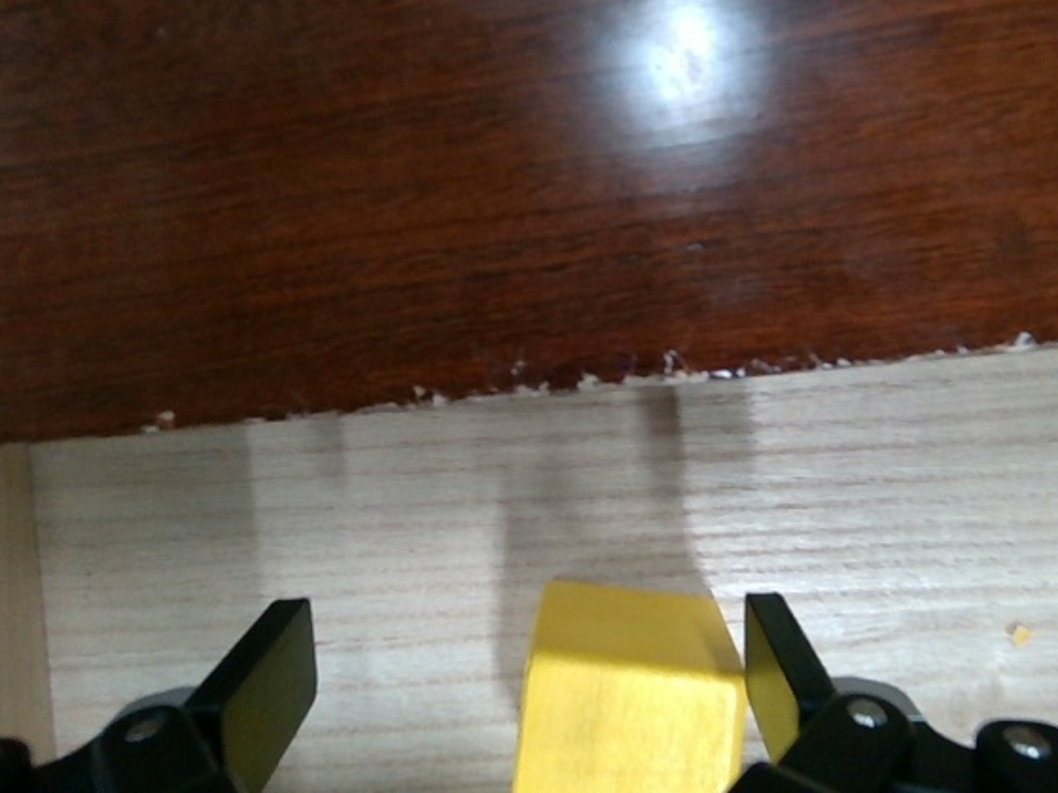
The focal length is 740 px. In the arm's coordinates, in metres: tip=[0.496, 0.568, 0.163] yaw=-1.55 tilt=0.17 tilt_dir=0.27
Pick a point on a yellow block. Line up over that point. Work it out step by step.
Yellow block: pixel (633, 704)
Spot straight below the gripper: (544, 561)
Offset right in the image ≈ 0.023 m
Offset up in the image ≈ -0.018 m
Image right, in the arm's axes = (cos(yaw), sin(yaw)) = (cos(-1.55), sin(-1.55)) = (0.021, -1.000)
Image up, in the arm's axes = (-sin(yaw), cos(yaw)) = (1.000, 0.021)
Move = offset right × image right + offset up × image up = 0.023 × (0.021, -1.000) + (-0.018) × (1.000, 0.021) = (-0.018, -0.023) m
New position = tip + move = (0.496, 0.568) + (-0.018, -0.023) = (0.478, 0.545) m
Length of the move = √((-0.018)² + (-0.023)²) = 0.029 m
Lined up before moving (within 0.02 m)? 0.029 ≥ 0.02, so no
